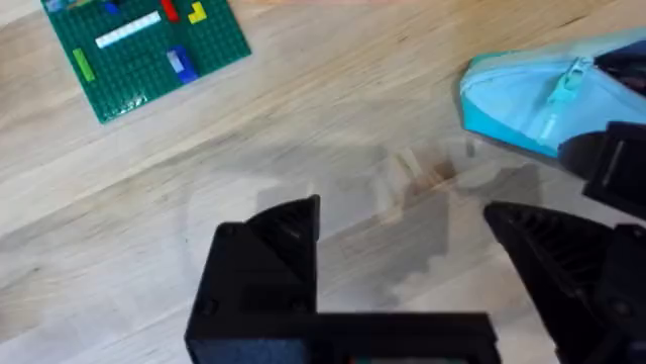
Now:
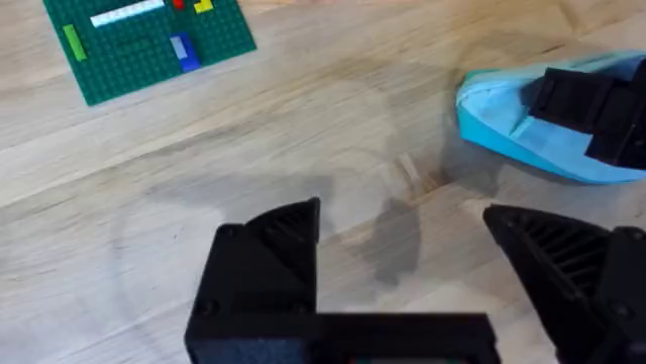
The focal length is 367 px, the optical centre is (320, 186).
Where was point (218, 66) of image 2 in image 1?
[216, 74]
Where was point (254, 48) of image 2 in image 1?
[249, 52]
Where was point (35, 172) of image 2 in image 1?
[62, 187]
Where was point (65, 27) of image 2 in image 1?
[74, 51]
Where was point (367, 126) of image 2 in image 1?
[367, 123]
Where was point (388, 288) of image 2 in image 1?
[389, 286]
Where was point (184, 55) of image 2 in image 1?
[181, 68]
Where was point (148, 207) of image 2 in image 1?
[161, 214]
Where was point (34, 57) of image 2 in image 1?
[51, 81]
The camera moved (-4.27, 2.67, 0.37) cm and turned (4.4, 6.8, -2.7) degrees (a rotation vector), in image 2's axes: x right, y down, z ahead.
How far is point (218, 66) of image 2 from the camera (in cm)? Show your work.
In image 1: (216, 74)
Lens distortion: small
Without the rotation = (216, 74) rotated by (-4.4, -6.8, 2.7) degrees = (175, 94)
Shift in x = 175 - 218 = -43 px
Pixels from centre = 175 - 320 = -145 px
Depth = (focal length × move right - pixels from centre × move ahead) / shift = (367 × (-4.27) - (-145) × 0.37) / (-43) = (-1567.09 - (-53.65)) / (-43) = -1513.44 / (-43) = 35.2 cm
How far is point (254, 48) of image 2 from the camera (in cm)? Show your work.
In image 1: (249, 52)
Lens distortion: small
Without the rotation = (249, 52) rotated by (-4.4, -6.8, 2.7) degrees = (211, 76)
Shift in x = 211 - 254 = -43 px
Pixels from centre = 211 - 320 = -109 px
Depth = (focal length × move right - pixels from centre × move ahead) / shift = (367 × (-4.27) - (-109) × 0.37) / (-43) = (-1567.09 - (-40.33)) / (-43) = -1526.76 / (-43) = 35.5 cm
